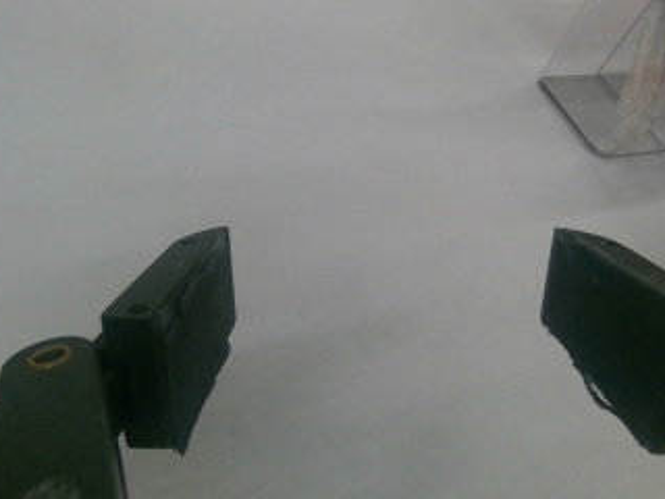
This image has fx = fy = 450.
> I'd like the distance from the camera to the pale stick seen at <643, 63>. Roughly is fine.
18 centimetres
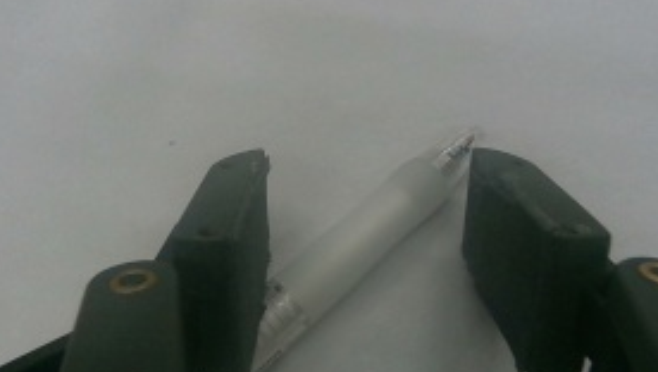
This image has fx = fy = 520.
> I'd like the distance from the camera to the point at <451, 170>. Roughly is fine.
11 centimetres
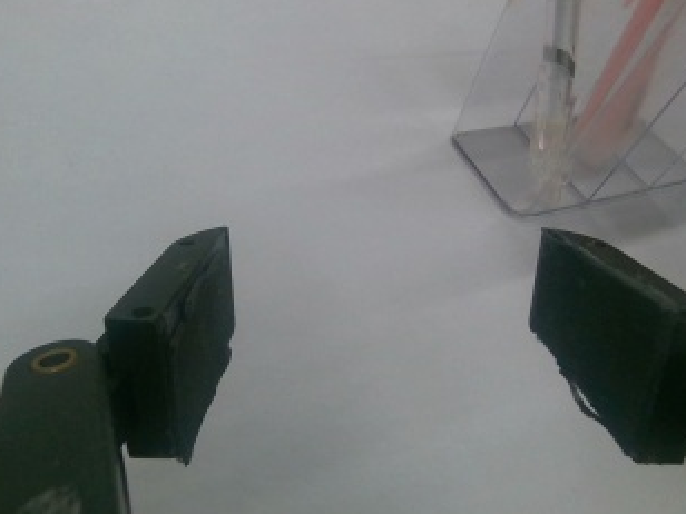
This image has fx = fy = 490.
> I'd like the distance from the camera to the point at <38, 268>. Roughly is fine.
16 centimetres
